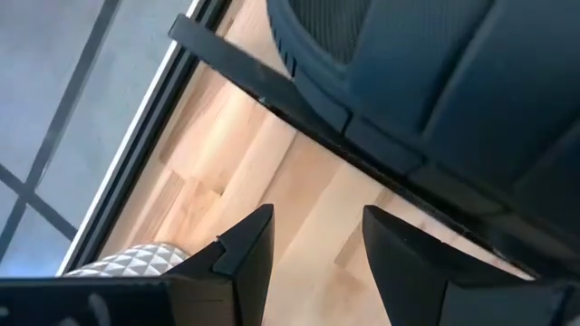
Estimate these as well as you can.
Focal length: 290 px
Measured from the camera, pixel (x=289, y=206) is 30.2 cm away.
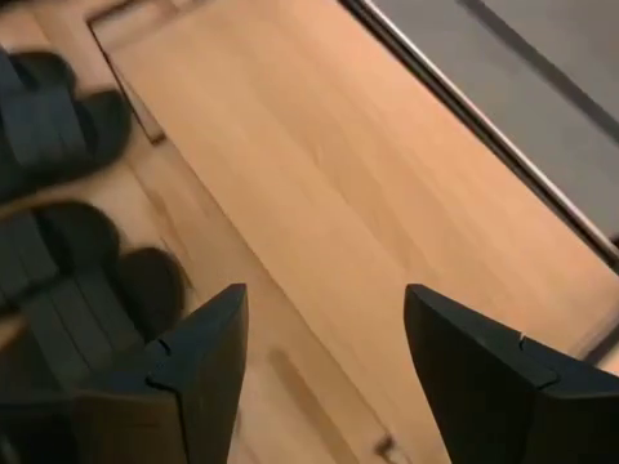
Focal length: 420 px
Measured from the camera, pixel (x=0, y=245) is 37.2 cm away.
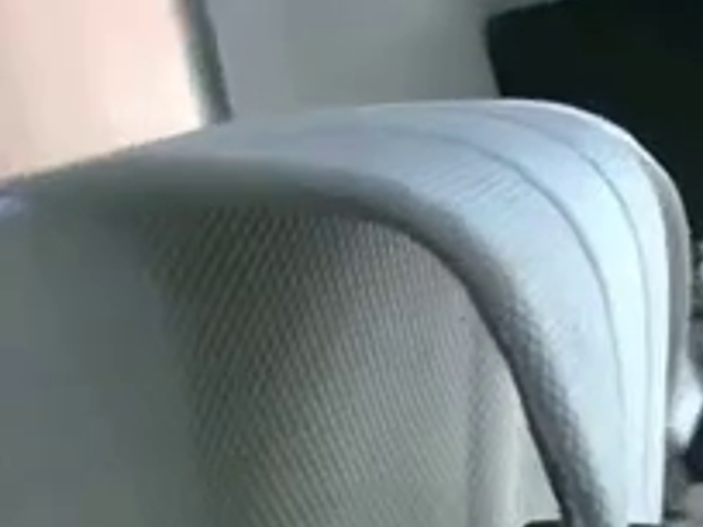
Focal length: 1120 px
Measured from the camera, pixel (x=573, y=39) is 246.9 cm away.
